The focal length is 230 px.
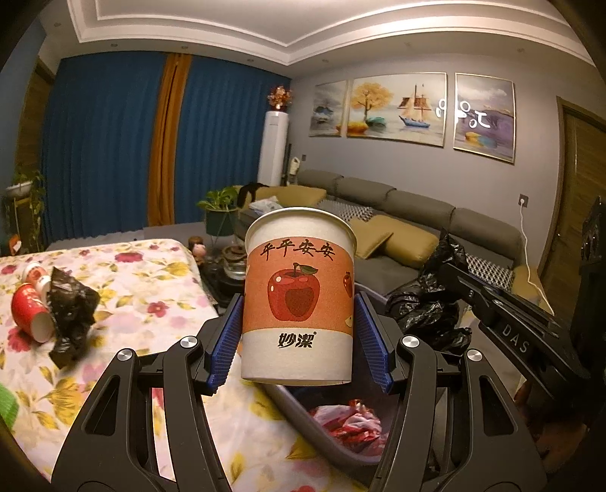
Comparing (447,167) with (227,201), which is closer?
(227,201)

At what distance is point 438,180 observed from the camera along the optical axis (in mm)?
1742

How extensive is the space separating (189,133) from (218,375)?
3153 mm

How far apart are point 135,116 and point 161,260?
275.3 centimetres

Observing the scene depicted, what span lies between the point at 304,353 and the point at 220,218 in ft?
3.939

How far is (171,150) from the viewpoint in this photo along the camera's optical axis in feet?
7.966

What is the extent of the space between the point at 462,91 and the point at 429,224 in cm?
131.4

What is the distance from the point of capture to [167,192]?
255.6 cm

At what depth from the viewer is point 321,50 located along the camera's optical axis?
2057mm

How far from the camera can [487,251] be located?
4.335 ft

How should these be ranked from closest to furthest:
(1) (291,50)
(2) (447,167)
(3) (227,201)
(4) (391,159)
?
(3) (227,201) < (2) (447,167) < (4) (391,159) < (1) (291,50)

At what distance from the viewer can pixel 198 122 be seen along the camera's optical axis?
251.7cm

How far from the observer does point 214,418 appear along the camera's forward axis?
0.165 metres

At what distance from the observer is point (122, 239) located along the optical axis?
2.124 m

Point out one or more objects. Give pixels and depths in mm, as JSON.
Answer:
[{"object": "smooth tapered paper cup", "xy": [299, 295], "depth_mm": 92}, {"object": "shared curtains", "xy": [114, 140], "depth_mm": 1893}]

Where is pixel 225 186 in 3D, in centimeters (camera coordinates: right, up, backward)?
(-104.9, 77.9, -306.6)

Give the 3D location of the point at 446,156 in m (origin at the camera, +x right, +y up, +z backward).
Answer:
(1.291, 0.745, -1.635)

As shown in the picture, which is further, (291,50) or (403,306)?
(291,50)
